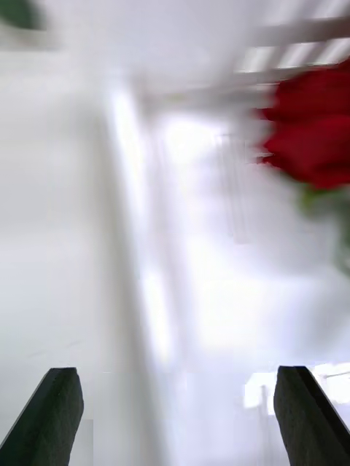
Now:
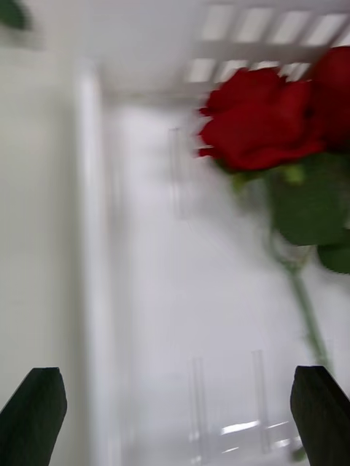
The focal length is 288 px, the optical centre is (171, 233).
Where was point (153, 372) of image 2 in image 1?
[229, 399]
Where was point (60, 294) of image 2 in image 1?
[129, 330]
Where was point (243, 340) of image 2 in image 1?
[321, 364]
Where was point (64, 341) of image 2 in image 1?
[138, 374]
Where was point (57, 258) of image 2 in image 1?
[122, 293]
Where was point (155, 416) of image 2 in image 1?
[233, 439]
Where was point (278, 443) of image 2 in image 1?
out of view
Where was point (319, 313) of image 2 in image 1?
out of view
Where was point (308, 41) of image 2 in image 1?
out of view
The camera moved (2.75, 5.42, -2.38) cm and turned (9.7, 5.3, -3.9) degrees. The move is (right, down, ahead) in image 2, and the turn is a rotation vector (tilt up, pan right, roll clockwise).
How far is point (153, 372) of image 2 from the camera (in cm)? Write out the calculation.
Same point in image 1: (229, 399)
Lens distortion: small
Corrected for the turn = (229, 399) rotated by (-9.7, -5.3, 3.9) degrees = (193, 472)
Disparity in y = 472 - 372 = 100 px
Pixels from centre = 472 - 233 = 239 px
Depth = (focal length * move down - pixels from centre * move ahead) / disparity = (288 * 5.42 - 239 * (-2.38)) / 100 = (1560.96 - (-568.82)) / 100 = 2129.78 / 100 = 21.3 cm
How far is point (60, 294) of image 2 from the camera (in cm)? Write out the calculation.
Same point in image 1: (129, 330)
Lens distortion: small
Corrected for the turn = (129, 330) rotated by (-9.7, -5.3, 3.9) degrees = (88, 386)
Disparity in y = 386 - 294 = 92 px
Pixels from centre = 386 - 233 = 153 px
Depth = (focal length * move down - pixels from centre * move ahead) / disparity = (288 * 5.42 - 153 * (-2.38)) / 92 = (1560.96 - (-364.14)) / 92 = 1925.1 / 92 = 20.9 cm
